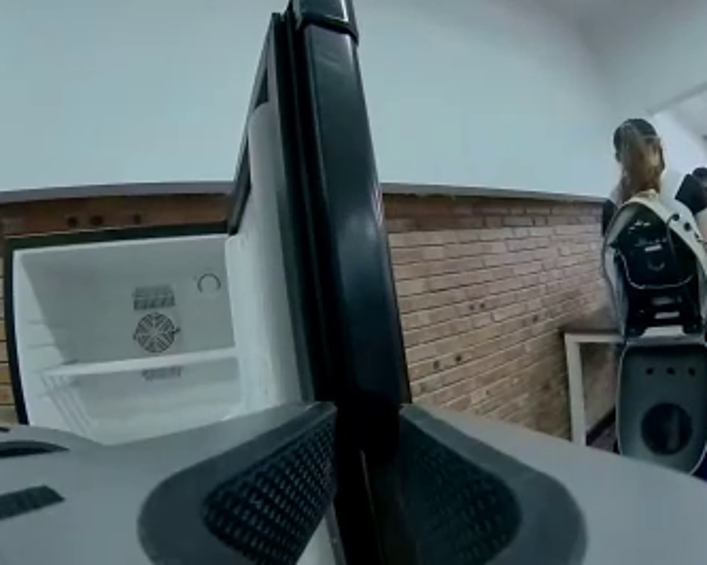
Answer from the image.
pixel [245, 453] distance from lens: 7 centimetres
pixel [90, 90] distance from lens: 66 centimetres
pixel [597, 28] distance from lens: 173 centimetres
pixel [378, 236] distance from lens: 11 centimetres
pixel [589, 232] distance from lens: 170 centimetres
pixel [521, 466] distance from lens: 7 centimetres
